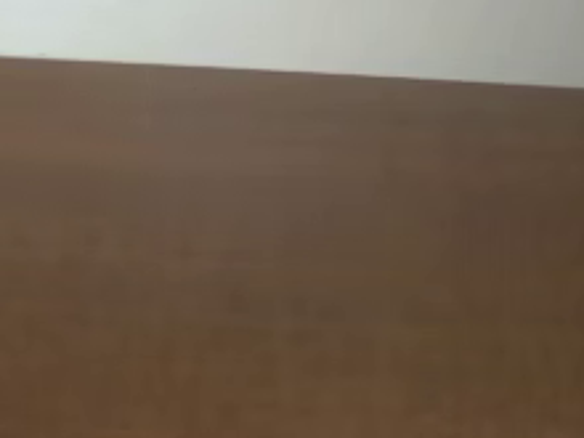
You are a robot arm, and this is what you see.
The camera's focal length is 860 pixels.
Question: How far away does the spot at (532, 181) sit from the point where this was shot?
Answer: It's about 51.3 cm away.

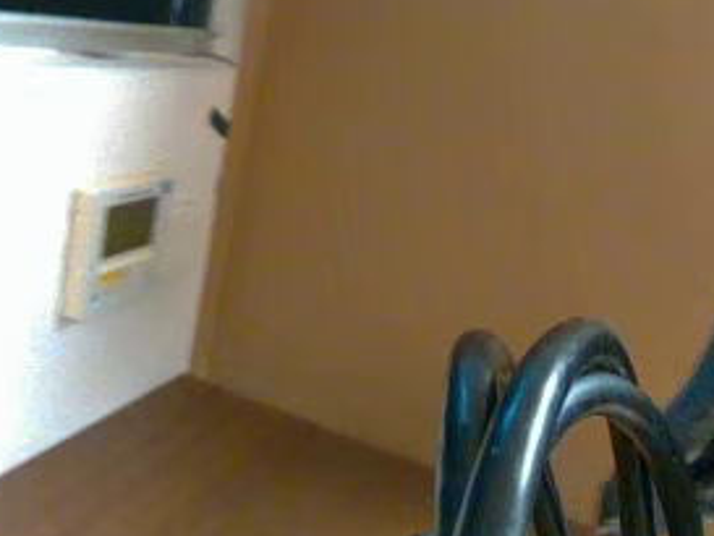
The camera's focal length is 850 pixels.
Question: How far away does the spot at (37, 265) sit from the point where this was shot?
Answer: It's about 76.1 cm away.

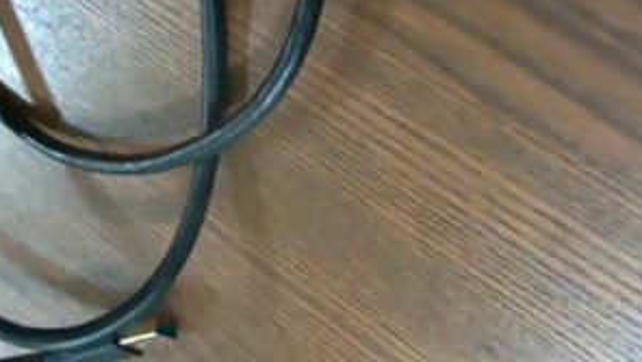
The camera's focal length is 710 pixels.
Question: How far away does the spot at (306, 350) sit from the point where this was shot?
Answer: It's about 18.5 cm away.

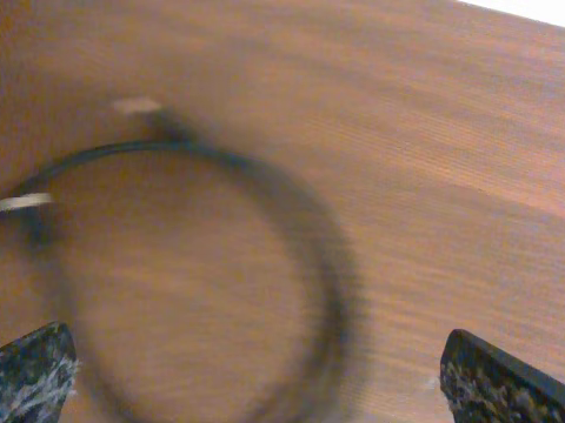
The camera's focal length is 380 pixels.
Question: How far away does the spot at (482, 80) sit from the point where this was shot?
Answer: It's about 25.8 cm away.

